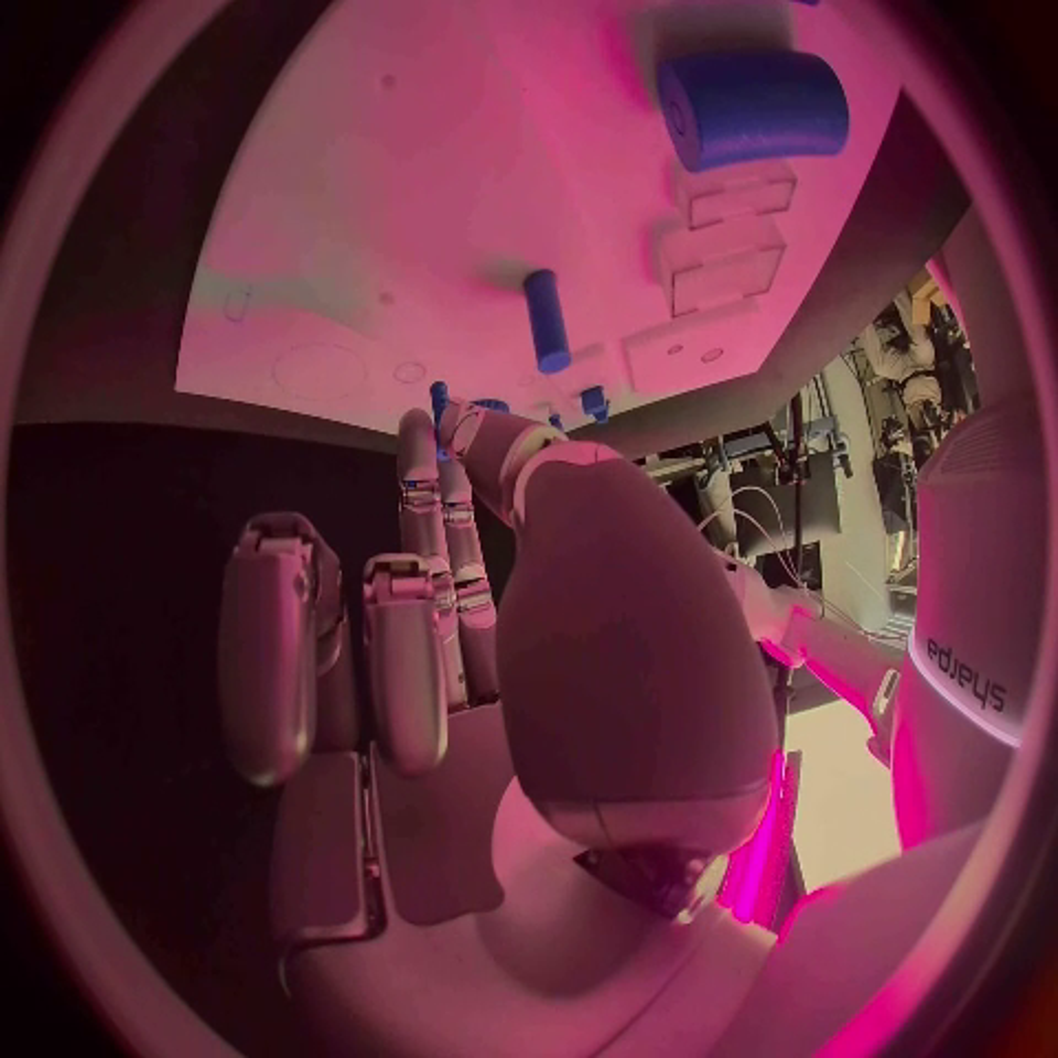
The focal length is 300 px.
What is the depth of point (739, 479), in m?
1.218
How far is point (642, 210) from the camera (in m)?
0.100
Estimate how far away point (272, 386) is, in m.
0.154
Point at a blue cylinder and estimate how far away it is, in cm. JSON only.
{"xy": [541, 287], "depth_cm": 12.3}
